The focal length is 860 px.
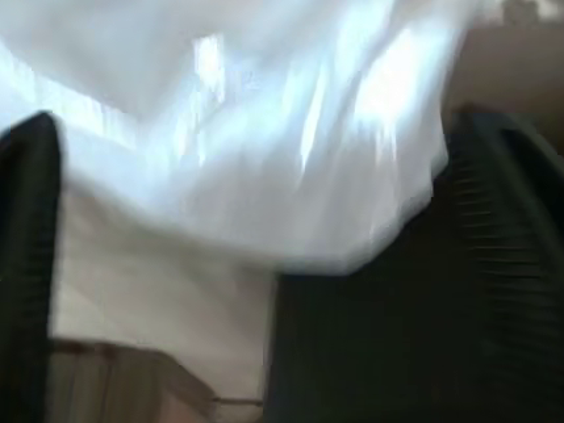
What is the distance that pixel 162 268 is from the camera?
0.76 meters

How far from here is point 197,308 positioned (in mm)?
834

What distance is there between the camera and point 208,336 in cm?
91.2

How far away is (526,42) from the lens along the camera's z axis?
394 millimetres

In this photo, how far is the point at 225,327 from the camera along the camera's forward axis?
0.88 metres
